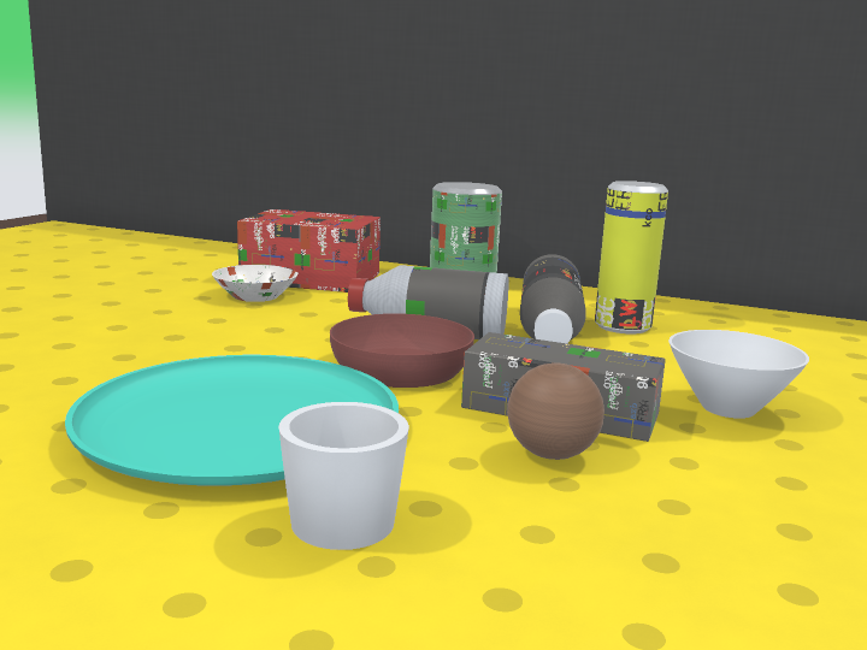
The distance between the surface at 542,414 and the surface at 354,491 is 0.13 meters.
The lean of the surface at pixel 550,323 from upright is 0 deg.
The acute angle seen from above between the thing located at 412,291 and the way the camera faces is 80 deg.
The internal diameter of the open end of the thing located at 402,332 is 0.11 meters.
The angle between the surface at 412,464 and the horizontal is 0 deg.
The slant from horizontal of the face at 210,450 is 0 deg.
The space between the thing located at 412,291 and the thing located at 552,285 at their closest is 0.01 meters.
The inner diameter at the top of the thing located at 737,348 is 0.09 meters.
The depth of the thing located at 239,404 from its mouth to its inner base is 0.01 meters.
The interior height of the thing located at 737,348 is 0.04 meters.
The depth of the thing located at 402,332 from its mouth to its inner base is 0.03 meters.
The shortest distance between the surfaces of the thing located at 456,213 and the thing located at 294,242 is 0.06 meters.
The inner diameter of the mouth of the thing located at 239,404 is 0.19 meters.
